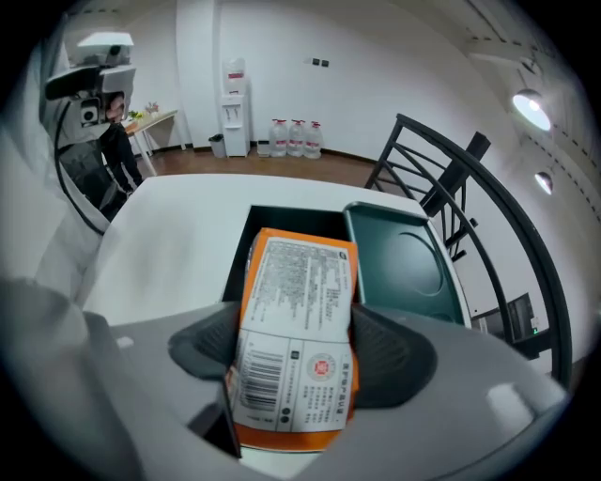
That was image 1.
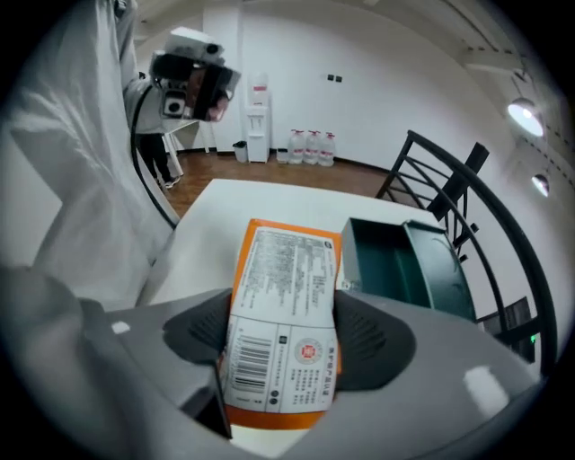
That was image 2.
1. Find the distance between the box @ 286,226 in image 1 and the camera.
18.3 centimeters
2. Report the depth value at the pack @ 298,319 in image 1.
7.6 centimeters
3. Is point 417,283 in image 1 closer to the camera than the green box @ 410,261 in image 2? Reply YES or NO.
YES
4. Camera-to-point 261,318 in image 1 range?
7.6 centimeters
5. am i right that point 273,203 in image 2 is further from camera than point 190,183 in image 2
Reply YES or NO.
NO
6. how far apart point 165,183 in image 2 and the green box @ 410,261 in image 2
259.7 centimeters
